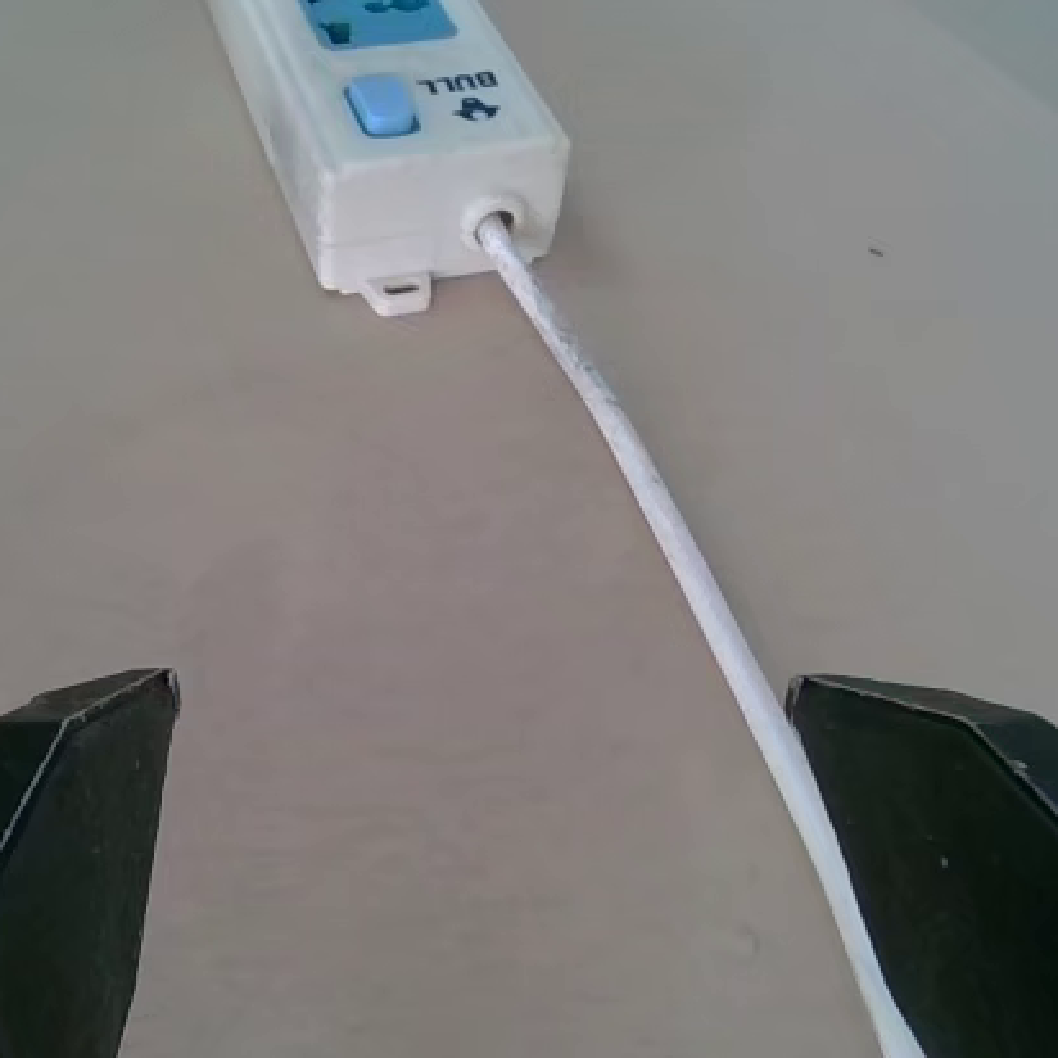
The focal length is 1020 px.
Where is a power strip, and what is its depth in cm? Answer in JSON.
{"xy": [404, 124], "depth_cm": 21.9}
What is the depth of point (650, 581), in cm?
22.2
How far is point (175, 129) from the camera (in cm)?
28.5
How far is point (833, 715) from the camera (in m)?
0.094
